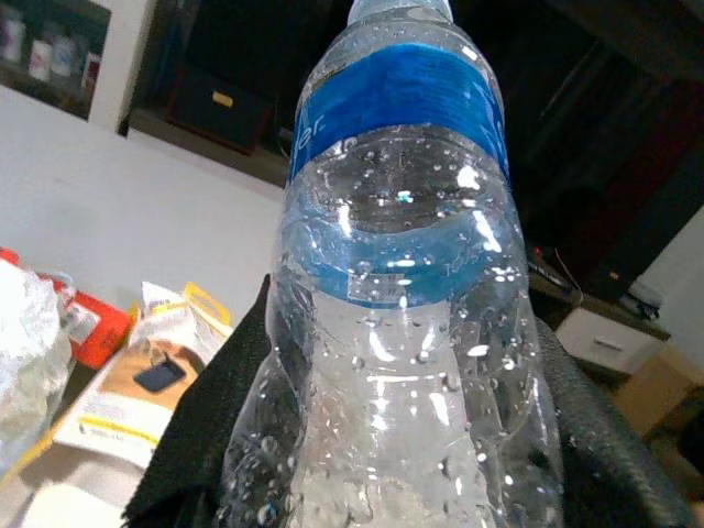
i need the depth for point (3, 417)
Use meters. Estimated at 0.187 m.
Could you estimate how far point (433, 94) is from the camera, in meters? 0.078 m or so.
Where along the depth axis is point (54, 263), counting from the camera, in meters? 0.351 m from the camera.
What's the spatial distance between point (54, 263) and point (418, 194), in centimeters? Looks like 37.4 cm.
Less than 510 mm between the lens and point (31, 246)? Yes
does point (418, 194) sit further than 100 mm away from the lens No
